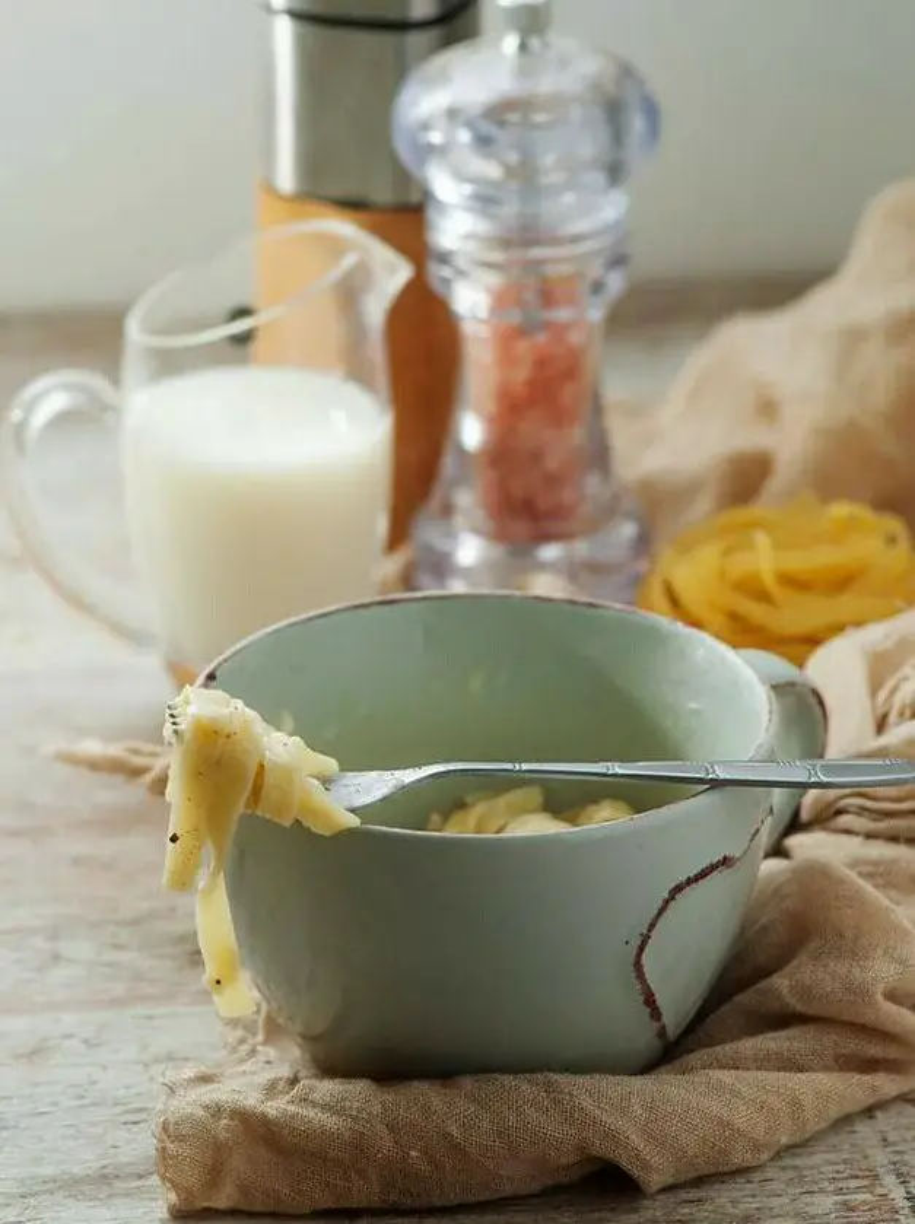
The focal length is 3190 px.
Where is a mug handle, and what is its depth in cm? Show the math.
Location: (790, 727)
Opposite edges: (777, 845), (787, 660)
Apparent span = sqrt((787 - 777)^2 + (845 - 660)^2) = 185 px
Physical span ≈ 4.3 cm
Depth = focal length * physical span / apparent span = 3190 * 4.3 / 185 = 74.1 cm
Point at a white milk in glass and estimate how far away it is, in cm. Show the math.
Location: (251, 499)
Opposite edges: (164, 642), (333, 377)
Apparent span = sqrt((333 - 164)^2 + (642 - 377)^2) = 314 px
Physical span ≈ 8.7 cm
Depth = focal length * physical span / apparent span = 3190 * 8.7 / 314 = 88.4 cm
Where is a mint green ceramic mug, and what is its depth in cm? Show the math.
Location: (512, 900)
Opposite edges: (241, 944), (819, 703)
Apparent span = sqrt((819 - 241)^2 + (944 - 703)^2) = 626 px
Physical span ≈ 13.2 cm
Depth = focal length * physical span / apparent span = 3190 * 13.2 / 626 = 67.3 cm
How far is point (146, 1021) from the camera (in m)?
0.736
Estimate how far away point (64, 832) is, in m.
0.819
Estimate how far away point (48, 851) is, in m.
0.810
